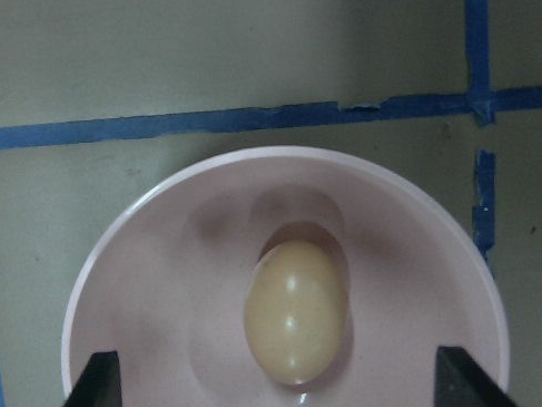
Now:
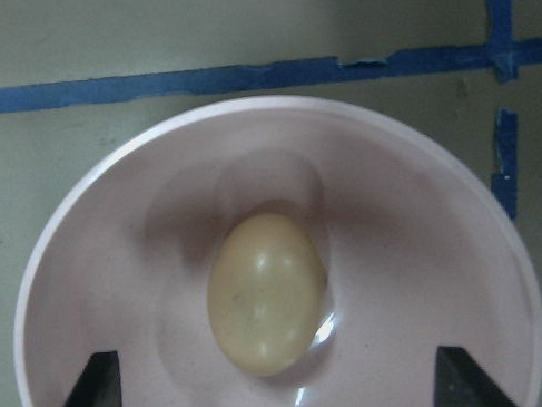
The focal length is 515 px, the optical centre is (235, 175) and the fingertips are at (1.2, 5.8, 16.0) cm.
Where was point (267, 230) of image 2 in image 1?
[295, 256]
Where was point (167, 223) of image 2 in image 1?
[200, 247]
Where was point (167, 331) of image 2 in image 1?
[202, 344]
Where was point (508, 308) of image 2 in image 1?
[481, 325]
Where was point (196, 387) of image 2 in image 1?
[226, 394]
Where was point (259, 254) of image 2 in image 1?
[289, 277]
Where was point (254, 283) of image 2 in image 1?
[284, 302]
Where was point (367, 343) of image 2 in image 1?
[379, 355]
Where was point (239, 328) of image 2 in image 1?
[272, 342]
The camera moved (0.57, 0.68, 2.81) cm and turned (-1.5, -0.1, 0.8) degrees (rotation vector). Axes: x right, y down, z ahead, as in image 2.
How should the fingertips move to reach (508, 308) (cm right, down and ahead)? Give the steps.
In image 1: (481, 325)
Lens distortion: small
With the camera's turn undone = (481, 325) rotated by (1.5, 0.1, -0.8) degrees = (482, 307)
Shift in x = 482 − 508 = -26 px
Pixels from centre = 482 − 235 = 247 px
Depth = (focal length × move right − pixels from centre × move ahead) ÷ shift = (515 × 0.57 − 247 × 2.81) ÷ (-26) = (293.55 − 694.07) ÷ (-26) = -400.52 ÷ (-26) = 15.4 cm
Right of the camera = (x − centre x) × depth ÷ focal length = (508 − 235) × 15.4 ÷ 515 = 8.2 cm
Down from the camera = (y − centre y) × depth ÷ focal length = (308 − 175) × 15.4 ÷ 515 = 4.0 cm
Offset = (right, down, depth) − fingertips = (8.2, 4.0, 15.4) − (1.2, 5.8, 16.0) = (7.0, -1.8, -0.6) cm
Would closing now pinch that exact spot? no
